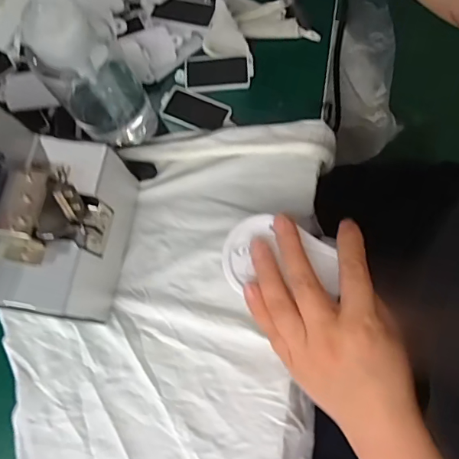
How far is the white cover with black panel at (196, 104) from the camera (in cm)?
41.5
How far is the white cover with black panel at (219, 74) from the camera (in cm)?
42.1
